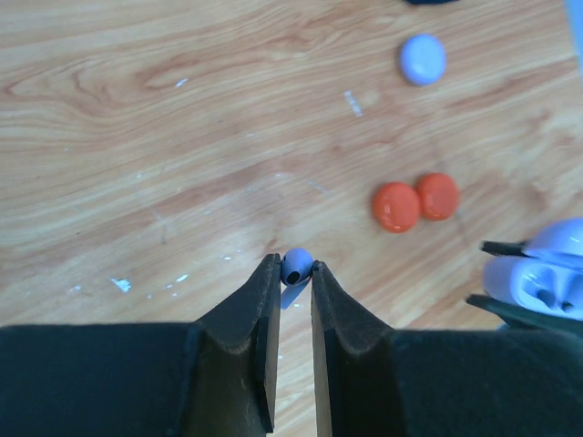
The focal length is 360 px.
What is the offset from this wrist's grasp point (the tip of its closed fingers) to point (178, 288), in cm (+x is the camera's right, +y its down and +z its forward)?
(-9.1, 3.3, 12.3)

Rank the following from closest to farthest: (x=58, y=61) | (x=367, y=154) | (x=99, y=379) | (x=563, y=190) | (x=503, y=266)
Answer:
(x=99, y=379), (x=503, y=266), (x=58, y=61), (x=367, y=154), (x=563, y=190)

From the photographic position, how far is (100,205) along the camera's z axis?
0.828ft

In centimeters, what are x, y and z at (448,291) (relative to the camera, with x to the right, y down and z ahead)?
(16.4, 7.6, 38.3)

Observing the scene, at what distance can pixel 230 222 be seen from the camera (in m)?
0.289

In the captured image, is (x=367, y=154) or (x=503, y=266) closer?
(x=503, y=266)

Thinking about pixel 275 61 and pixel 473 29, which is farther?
pixel 473 29

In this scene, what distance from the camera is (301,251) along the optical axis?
0.471ft

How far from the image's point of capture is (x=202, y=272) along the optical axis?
28.0 centimetres

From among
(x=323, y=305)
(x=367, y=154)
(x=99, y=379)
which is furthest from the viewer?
(x=367, y=154)

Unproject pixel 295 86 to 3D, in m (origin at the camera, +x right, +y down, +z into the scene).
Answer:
(-0.001, -0.119, 0.314)

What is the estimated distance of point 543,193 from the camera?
0.451 m

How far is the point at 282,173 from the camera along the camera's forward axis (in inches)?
12.14

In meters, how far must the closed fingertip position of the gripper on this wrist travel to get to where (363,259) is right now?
0.201

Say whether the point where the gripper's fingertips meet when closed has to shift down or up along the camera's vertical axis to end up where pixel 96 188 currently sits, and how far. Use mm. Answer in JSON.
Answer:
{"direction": "up", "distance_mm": 43}

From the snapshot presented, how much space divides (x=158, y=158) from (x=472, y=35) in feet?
1.229

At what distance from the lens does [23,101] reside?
235 mm

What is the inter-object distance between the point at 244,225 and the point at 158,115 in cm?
10.8

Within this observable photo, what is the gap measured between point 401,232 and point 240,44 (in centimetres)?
22.1

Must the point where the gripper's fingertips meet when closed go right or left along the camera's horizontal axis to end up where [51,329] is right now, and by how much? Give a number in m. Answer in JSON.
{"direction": "left", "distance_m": 0.023}

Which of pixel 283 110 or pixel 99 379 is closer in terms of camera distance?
pixel 99 379

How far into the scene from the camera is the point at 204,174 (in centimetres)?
28.2

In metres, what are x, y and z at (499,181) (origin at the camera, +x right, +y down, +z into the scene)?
(0.240, -0.047, 0.418)

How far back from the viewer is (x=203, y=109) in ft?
0.926

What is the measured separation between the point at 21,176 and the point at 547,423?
29.3 centimetres

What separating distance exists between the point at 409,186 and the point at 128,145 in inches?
10.25

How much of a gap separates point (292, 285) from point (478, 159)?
1.147 ft
